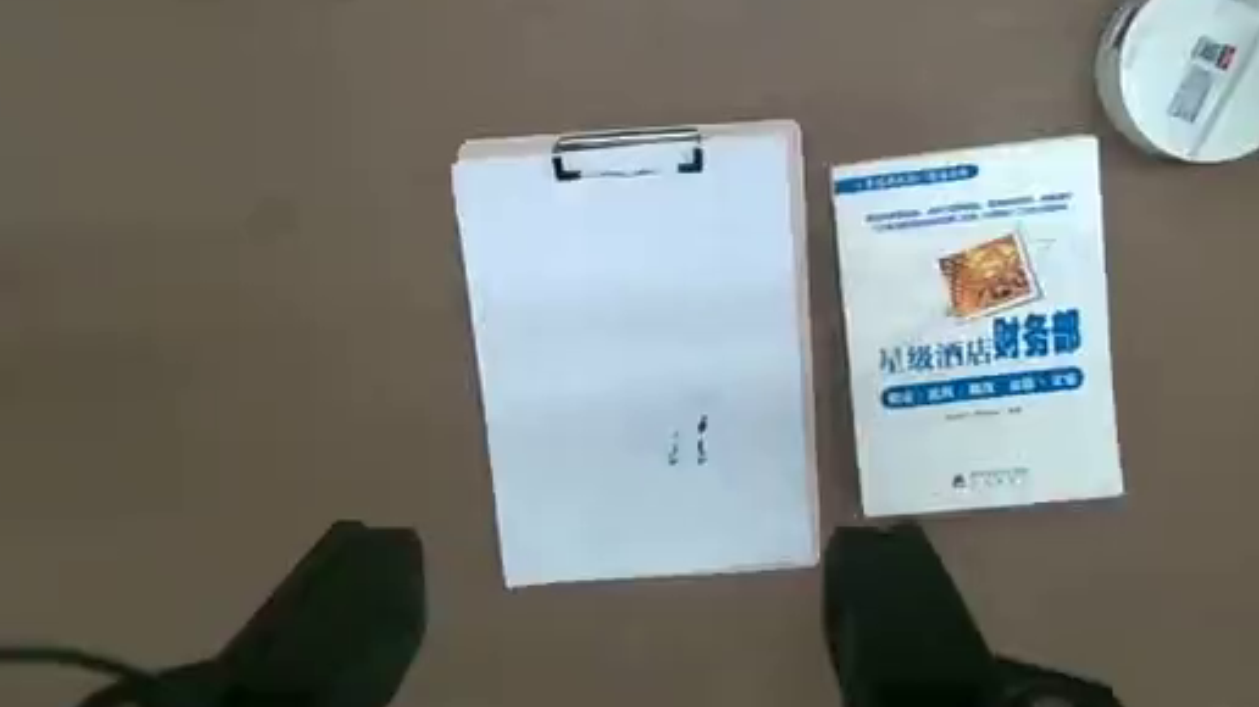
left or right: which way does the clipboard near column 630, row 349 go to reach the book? right
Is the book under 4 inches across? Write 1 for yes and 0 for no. 0
